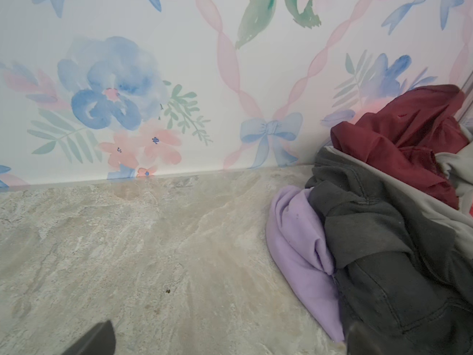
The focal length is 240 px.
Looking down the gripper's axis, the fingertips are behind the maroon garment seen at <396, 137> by 29.5 centimetres.
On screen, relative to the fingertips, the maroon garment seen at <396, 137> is higher.
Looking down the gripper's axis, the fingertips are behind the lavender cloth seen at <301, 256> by 20.6 centimetres.
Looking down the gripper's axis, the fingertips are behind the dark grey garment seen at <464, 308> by 13.4 centimetres.
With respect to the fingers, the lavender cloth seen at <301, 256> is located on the right.
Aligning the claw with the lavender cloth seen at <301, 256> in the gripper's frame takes 10.4 centimetres right and 13.7 centimetres down.
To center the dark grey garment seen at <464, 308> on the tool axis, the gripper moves 27.7 centimetres right and 15.0 centimetres down.
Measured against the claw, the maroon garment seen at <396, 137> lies right.
